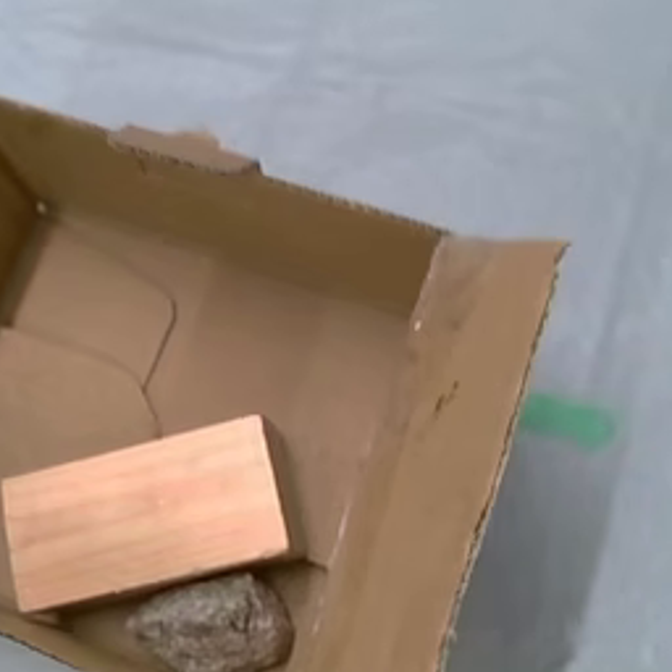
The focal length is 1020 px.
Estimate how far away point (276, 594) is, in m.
0.454
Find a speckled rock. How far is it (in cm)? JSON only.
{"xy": [221, 628], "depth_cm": 43.0}
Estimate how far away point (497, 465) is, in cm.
29.7
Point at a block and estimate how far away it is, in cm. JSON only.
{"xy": [185, 505], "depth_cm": 43.7}
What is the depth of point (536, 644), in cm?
43.8
